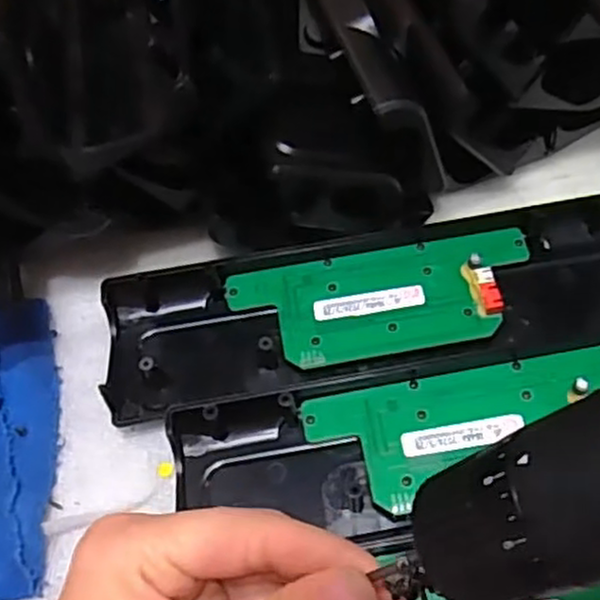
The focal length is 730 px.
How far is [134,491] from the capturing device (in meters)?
0.300

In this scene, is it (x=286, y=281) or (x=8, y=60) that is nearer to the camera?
(x=8, y=60)

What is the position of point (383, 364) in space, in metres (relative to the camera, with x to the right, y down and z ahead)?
(0.036, 0.028, 0.310)

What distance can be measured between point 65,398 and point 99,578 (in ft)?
0.472

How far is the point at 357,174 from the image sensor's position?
322mm

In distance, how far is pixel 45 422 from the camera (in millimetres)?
316

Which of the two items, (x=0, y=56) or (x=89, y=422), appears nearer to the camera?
(x=0, y=56)

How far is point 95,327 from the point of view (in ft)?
1.133

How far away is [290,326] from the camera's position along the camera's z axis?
1.054 feet

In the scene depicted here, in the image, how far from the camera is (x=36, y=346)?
1.106 ft

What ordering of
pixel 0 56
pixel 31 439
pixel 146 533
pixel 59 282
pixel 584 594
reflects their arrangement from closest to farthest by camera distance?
pixel 146 533 → pixel 584 594 → pixel 0 56 → pixel 31 439 → pixel 59 282

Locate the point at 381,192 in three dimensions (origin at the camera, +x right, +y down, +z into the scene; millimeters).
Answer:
(37, -48, 328)

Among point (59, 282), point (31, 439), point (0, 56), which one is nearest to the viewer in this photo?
point (0, 56)

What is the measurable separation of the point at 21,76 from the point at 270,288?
0.132m

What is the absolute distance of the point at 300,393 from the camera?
0.304 metres

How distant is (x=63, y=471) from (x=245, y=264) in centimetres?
12.0

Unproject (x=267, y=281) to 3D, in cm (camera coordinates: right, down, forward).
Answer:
(-1.5, -0.9, 33.6)

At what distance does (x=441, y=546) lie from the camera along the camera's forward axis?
0.502 ft

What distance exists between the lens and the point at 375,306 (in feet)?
1.060

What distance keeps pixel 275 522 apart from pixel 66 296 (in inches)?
7.90

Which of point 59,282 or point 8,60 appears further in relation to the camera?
point 59,282

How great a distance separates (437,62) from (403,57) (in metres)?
0.025
